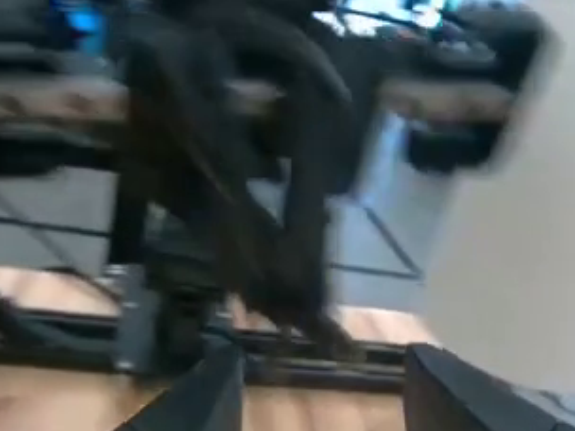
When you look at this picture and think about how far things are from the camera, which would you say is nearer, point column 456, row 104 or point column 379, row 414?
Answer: It looks like point column 456, row 104 is nearer.
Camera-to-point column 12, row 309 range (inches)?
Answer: Approximately 22 inches.
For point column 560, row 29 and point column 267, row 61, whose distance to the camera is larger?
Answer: Point column 560, row 29, it's more distant.
